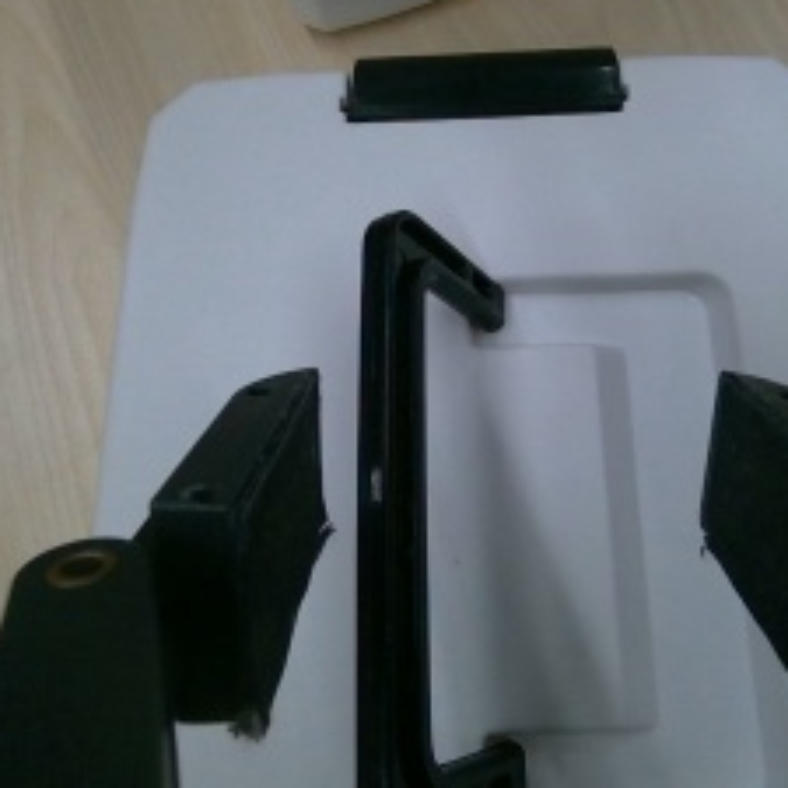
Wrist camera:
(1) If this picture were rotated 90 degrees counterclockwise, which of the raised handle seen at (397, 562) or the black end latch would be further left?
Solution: the black end latch
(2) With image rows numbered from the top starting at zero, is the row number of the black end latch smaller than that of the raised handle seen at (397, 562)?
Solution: yes
